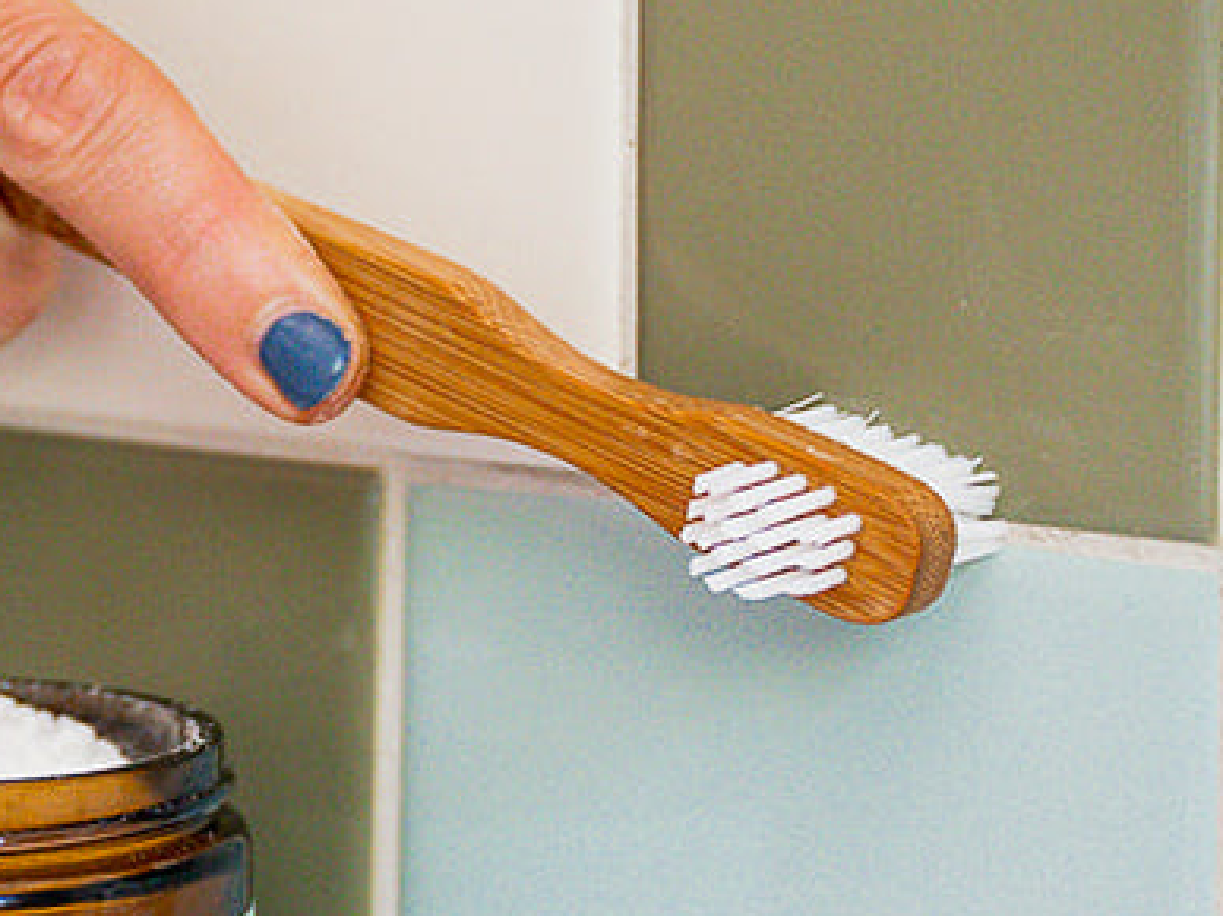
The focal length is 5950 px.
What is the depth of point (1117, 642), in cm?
62.3
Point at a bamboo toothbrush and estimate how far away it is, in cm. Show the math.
Pixel: (658, 443)
Opposite edges: (26, 210), (990, 548)
Apparent size = √((990 - 26)² + (548 - 210)²) = 1022 px
Real size ≈ 10.6 cm
Depth = focal length × real size / apparent size = 5950 × 10.6 / 1022 = 61.7 cm
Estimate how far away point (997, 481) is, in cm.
62.8
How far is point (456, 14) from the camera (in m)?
0.655
